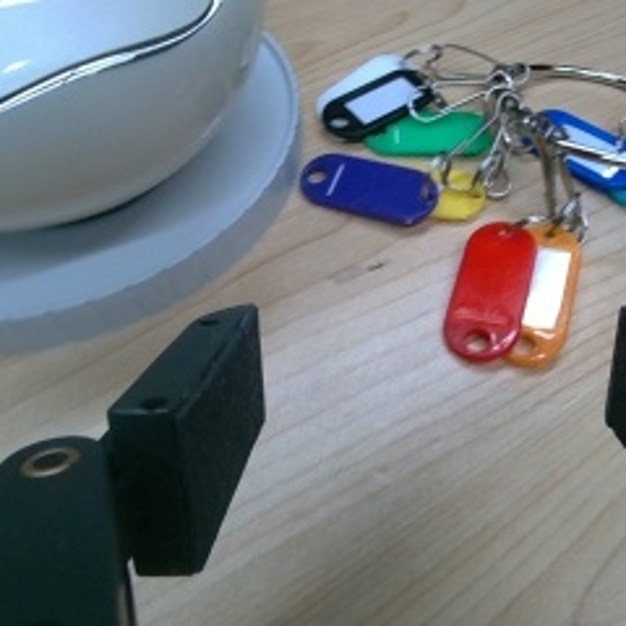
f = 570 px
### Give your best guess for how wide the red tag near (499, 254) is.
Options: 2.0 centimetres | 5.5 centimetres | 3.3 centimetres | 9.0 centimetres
2.0 centimetres

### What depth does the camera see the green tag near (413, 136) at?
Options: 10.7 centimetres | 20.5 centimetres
20.5 centimetres

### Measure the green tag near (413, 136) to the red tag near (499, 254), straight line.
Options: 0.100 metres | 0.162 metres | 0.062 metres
0.062 metres

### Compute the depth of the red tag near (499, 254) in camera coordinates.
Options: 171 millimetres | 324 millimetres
171 millimetres

